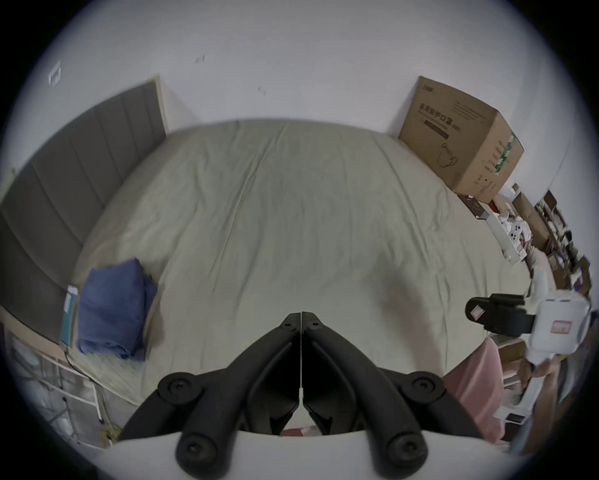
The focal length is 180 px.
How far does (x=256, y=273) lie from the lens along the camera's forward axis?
0.30 metres

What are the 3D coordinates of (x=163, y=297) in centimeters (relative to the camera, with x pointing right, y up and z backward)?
(-24.4, -10.2, -24.8)

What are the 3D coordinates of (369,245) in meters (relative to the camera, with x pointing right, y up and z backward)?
(0.151, -0.011, -0.365)

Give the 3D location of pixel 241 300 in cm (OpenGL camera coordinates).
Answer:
(-9.4, -9.6, -26.9)

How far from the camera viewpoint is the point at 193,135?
0.66m

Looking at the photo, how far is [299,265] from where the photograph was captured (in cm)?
31.9

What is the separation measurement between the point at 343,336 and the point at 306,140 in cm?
69.9

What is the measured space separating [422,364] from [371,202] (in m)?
0.41

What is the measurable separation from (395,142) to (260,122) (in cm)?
79.9

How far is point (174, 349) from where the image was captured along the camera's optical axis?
200 mm

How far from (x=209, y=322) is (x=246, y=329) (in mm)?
62

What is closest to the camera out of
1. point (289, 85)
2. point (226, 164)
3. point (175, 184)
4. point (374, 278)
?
point (374, 278)

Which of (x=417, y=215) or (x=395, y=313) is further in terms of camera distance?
(x=417, y=215)

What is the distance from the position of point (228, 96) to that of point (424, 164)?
113.4 centimetres

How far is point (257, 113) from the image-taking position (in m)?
0.82

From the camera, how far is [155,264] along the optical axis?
0.923 ft

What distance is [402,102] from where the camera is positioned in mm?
777

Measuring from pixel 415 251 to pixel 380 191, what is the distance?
0.720ft

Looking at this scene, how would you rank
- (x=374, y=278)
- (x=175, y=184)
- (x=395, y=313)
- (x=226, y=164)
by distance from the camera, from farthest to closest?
(x=226, y=164), (x=175, y=184), (x=374, y=278), (x=395, y=313)

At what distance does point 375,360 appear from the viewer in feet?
0.74

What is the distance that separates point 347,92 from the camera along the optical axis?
2.470 feet

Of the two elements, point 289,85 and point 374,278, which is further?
point 289,85

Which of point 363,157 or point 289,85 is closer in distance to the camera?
point 363,157
